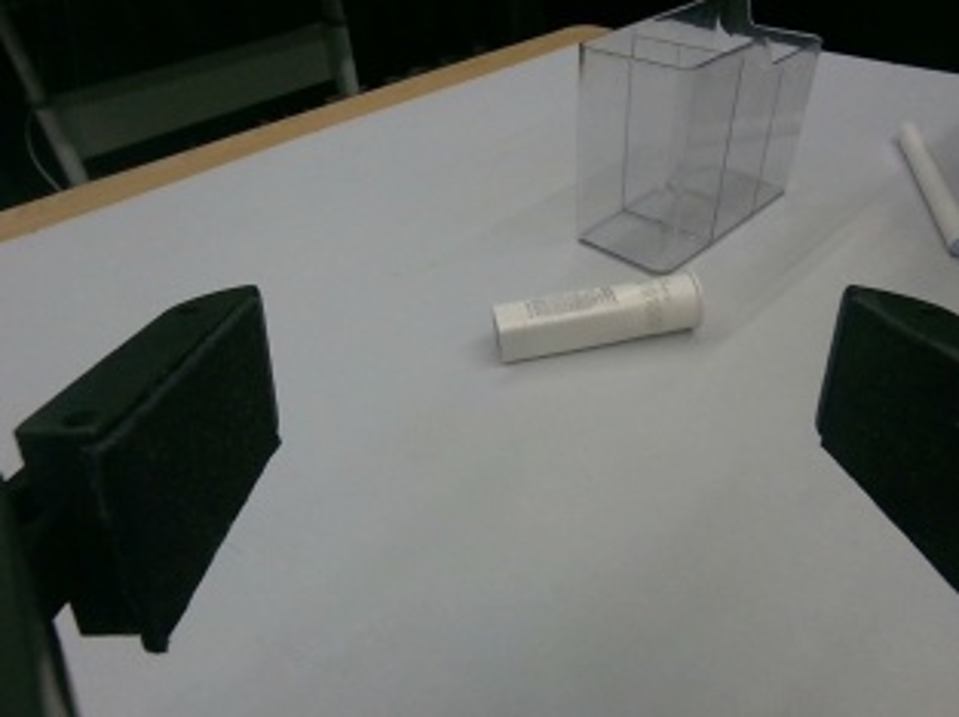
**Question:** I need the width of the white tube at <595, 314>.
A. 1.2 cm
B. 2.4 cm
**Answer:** B. 2.4 cm

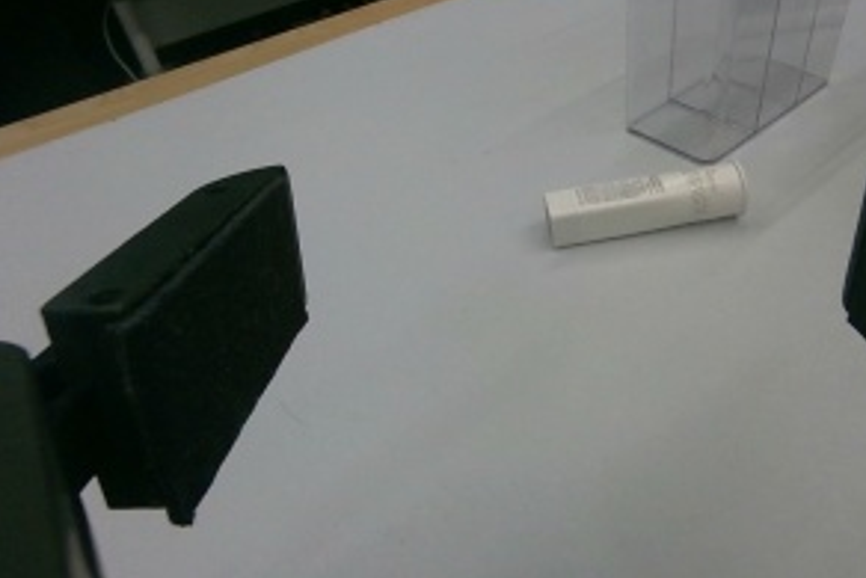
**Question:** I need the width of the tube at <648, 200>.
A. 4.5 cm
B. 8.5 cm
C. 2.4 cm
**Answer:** C. 2.4 cm

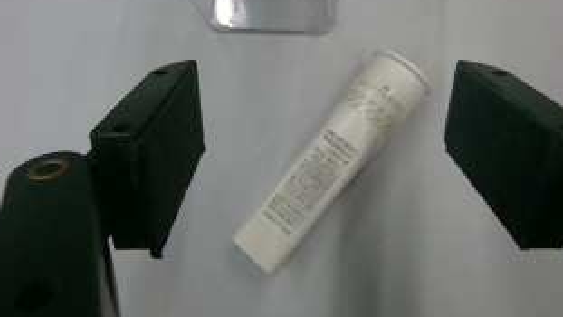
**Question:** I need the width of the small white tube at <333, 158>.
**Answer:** 2.0 cm.

